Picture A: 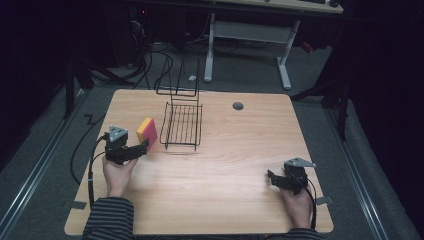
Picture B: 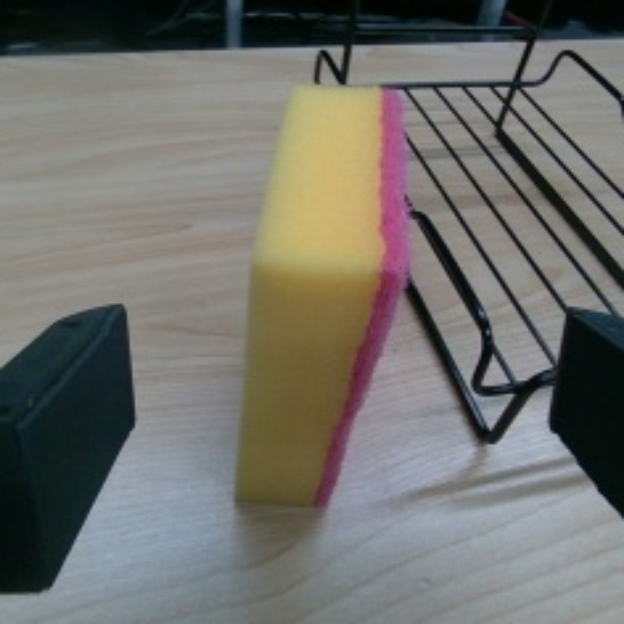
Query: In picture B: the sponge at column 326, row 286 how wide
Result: About 2.9 cm.
